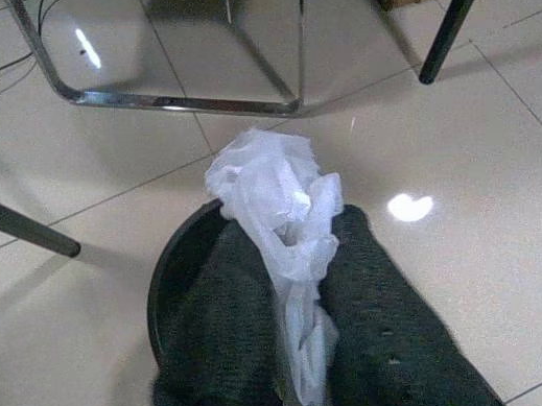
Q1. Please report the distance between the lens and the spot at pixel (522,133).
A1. 727 mm

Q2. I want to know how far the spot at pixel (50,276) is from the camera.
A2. 667 mm

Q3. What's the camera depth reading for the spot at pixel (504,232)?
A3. 671 mm

